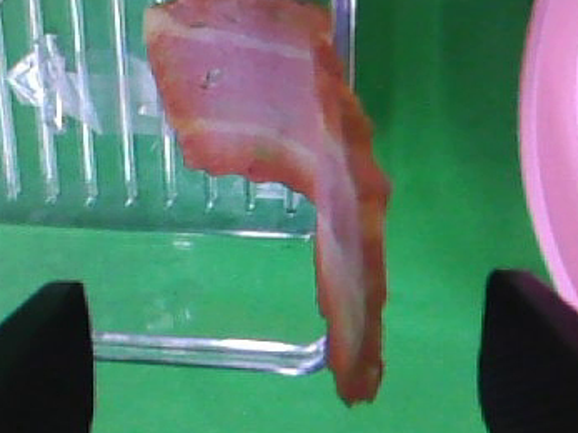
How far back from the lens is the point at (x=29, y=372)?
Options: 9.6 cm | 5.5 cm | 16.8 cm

9.6 cm

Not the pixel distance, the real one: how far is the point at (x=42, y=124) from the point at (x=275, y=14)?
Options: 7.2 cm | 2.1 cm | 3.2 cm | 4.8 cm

7.2 cm

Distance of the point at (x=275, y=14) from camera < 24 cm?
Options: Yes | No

Yes

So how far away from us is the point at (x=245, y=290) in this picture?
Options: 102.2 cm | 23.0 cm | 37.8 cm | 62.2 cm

23.0 cm

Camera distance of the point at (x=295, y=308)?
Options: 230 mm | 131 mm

230 mm

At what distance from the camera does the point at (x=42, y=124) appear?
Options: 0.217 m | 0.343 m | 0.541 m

0.217 m

